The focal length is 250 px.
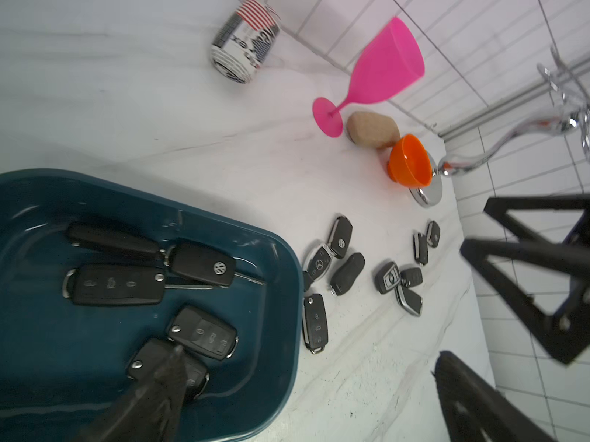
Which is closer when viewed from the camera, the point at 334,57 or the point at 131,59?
the point at 131,59

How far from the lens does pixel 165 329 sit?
0.780ft

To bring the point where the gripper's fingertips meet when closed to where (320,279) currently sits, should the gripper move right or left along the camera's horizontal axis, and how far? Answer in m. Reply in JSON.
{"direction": "right", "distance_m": 0.035}

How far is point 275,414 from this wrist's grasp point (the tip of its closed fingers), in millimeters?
168

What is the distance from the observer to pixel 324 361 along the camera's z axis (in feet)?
1.11

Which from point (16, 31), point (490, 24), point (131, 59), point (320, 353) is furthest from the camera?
point (490, 24)

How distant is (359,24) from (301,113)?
21.4 centimetres

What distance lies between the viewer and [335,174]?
446 mm

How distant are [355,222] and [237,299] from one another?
25.4 centimetres

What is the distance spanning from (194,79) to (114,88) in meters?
0.09

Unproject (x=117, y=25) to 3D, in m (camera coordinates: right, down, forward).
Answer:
(-0.192, -0.198, 0.279)

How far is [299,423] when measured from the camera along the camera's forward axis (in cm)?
29.9

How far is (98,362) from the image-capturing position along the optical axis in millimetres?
208

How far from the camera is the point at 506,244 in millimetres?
155

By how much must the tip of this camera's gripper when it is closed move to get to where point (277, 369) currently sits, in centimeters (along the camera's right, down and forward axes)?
(-2.2, 9.3, 16.3)

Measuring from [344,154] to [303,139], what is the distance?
0.331ft

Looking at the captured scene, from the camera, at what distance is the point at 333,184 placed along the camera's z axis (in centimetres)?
43.6

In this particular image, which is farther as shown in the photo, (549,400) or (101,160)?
(549,400)

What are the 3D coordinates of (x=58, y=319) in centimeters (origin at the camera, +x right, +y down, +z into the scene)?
(-18.3, 7.1, 20.1)

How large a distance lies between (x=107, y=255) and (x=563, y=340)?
1.093 ft

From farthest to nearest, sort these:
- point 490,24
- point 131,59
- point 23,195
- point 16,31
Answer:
1. point 490,24
2. point 131,59
3. point 16,31
4. point 23,195

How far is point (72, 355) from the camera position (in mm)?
200

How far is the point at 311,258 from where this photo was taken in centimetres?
35.3

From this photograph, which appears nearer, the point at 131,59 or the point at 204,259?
the point at 204,259

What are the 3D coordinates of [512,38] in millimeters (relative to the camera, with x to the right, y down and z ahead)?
(456, -362, 503)

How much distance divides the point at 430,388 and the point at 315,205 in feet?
1.34

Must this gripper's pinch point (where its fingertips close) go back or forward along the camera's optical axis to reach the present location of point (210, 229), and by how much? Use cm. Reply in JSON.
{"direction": "forward", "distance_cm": 14.6}
